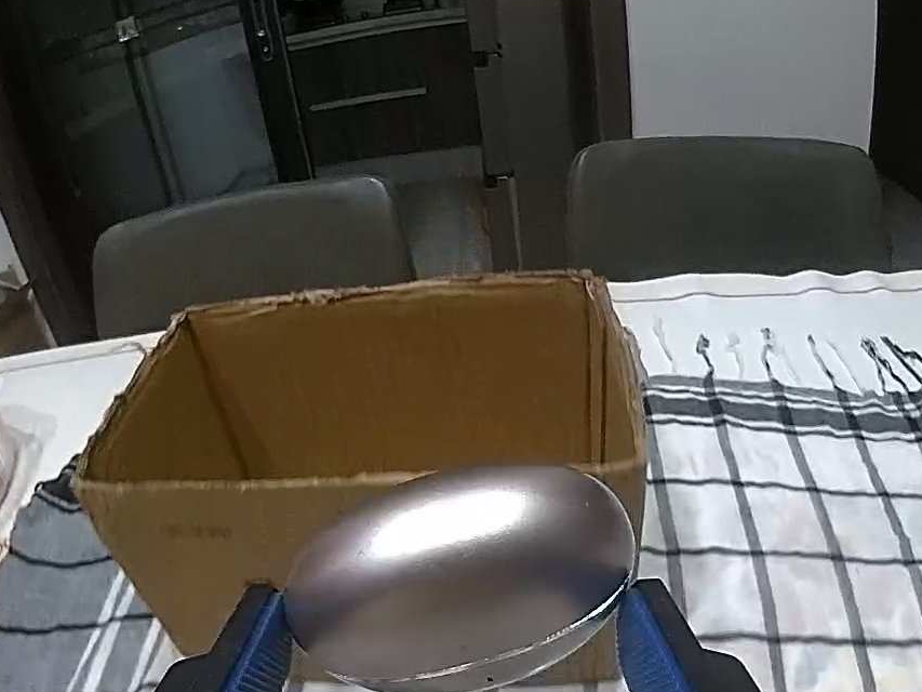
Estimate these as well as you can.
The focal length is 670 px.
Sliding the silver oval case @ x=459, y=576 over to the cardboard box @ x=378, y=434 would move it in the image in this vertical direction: up.
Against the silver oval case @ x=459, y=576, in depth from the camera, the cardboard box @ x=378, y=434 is farther.
